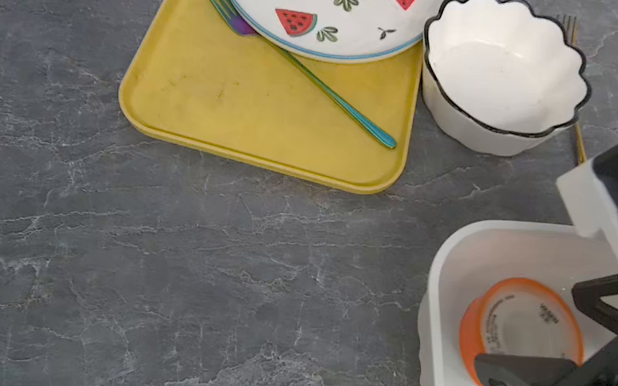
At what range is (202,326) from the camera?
31.5 centimetres

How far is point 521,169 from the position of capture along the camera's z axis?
0.394 metres

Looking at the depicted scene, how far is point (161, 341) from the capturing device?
308mm

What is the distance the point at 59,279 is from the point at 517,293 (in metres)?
0.295

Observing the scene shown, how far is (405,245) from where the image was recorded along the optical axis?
0.353m

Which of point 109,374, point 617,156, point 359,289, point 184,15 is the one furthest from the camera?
point 184,15

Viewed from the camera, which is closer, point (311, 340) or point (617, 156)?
point (617, 156)

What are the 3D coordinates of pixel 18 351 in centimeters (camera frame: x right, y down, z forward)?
(-17.5, 9.1, 30.1)

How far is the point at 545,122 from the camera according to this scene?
399 mm

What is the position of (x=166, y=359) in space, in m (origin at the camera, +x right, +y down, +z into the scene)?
(-0.088, 0.099, 0.303)

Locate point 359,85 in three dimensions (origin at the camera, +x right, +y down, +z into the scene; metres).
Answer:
(0.045, -0.083, 0.415)

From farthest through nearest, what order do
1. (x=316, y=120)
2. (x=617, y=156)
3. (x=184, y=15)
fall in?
(x=184, y=15) → (x=316, y=120) → (x=617, y=156)

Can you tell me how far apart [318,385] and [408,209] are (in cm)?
14.3

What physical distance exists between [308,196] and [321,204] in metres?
0.011

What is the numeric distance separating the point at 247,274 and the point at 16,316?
0.142 metres

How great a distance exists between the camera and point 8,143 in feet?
1.208

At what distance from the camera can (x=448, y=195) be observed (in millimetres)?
376

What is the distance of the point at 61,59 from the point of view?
1.336ft

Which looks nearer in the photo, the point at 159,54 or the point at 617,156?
the point at 617,156

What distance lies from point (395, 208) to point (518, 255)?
9.7cm

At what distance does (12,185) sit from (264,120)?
18.1cm

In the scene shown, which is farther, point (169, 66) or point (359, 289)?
point (169, 66)

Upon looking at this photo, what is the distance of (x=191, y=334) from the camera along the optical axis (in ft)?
1.023
